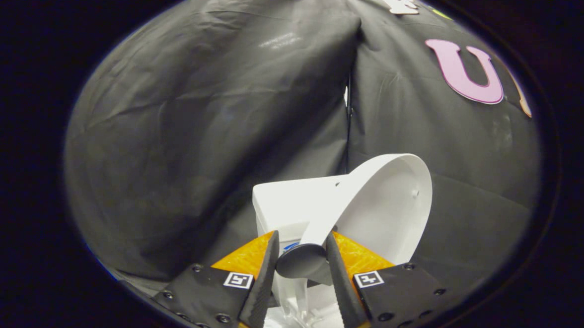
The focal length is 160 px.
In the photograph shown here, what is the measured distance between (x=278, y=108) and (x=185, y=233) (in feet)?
1.471

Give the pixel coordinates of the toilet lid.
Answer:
[381,208]

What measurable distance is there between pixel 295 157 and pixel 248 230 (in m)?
0.271

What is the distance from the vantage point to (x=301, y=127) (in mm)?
454

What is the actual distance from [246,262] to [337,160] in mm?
469

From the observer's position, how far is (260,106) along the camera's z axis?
374mm

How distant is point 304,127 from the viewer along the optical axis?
18.01 inches

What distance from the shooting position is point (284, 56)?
36.9cm

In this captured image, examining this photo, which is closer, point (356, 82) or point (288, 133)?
point (288, 133)

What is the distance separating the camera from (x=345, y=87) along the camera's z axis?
525 millimetres

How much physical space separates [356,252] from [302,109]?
0.427 m

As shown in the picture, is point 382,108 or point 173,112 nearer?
point 173,112

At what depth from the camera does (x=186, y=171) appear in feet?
1.037

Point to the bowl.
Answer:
(311, 307)

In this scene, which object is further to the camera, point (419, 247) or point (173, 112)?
point (419, 247)

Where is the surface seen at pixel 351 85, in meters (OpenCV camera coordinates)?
(0.225, -0.359, 0.541)

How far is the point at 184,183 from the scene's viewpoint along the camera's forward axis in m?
0.315

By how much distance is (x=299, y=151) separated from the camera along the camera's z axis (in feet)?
1.527

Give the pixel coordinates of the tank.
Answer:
(286, 203)

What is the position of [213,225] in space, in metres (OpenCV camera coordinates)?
(-0.211, 0.180, 0.364)
